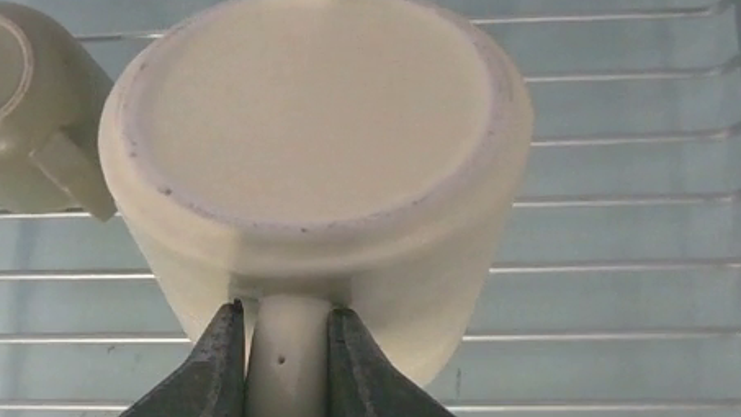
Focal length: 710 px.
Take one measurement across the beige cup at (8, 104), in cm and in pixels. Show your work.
Actual span ≈ 6.9 cm
Edge pixels: (8, 4), (8, 208)
Apparent span = 208 − 4 = 204 px
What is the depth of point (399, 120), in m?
0.138
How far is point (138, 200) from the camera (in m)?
0.134
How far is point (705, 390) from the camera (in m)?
0.276
